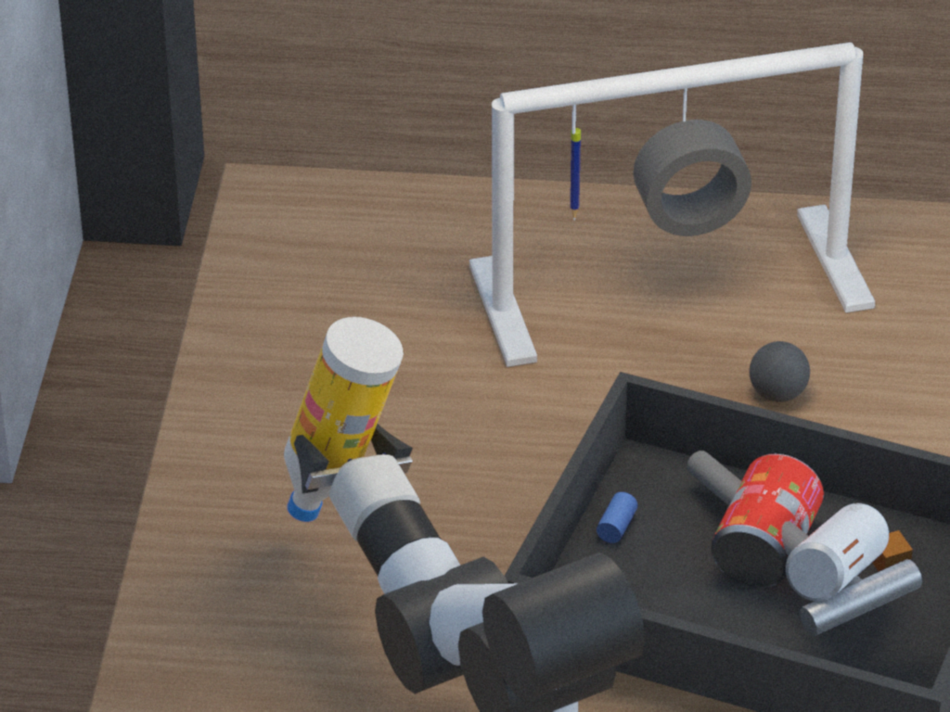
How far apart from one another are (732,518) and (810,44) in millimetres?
1900

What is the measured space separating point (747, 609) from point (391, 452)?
353 millimetres

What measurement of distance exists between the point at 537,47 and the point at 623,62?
12.7 cm

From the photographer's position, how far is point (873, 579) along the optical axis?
297.8 centimetres

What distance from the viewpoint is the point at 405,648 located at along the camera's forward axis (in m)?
2.889

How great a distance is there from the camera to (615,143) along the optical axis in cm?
468.8

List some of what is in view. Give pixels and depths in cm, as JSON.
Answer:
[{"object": "cylinder", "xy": [617, 517], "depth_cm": 313.9}, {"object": "ball", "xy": [779, 371], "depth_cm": 325.9}]

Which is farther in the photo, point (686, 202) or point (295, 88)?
point (295, 88)

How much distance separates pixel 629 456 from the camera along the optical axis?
127.41 inches

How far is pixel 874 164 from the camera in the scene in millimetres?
4649

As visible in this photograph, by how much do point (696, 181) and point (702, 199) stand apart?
128.5 cm

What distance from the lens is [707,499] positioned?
319.1 cm

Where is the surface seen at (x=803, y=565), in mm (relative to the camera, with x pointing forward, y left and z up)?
(2958, -285, -182)

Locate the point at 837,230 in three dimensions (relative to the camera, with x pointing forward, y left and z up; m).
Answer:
(3.420, -0.363, 0.126)

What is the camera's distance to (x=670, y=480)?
3211mm

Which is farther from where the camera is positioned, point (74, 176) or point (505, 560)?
point (74, 176)

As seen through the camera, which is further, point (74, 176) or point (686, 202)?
point (74, 176)

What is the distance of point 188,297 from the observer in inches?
174.91
